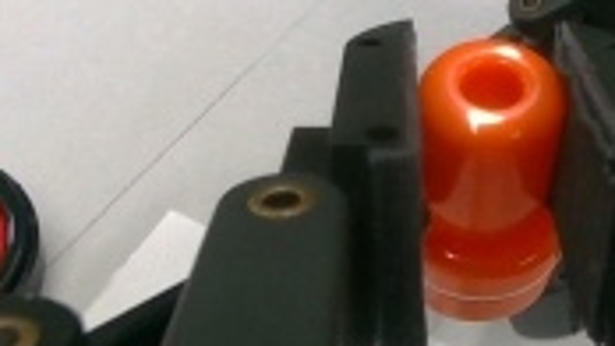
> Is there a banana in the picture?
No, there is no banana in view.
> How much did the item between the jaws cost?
I can't tell its price from the photo.
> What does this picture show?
A black gripper has its jaws around a shiny orange object with a round hollow in its top, above a pale surface.
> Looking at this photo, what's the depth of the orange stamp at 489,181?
9.4 centimetres
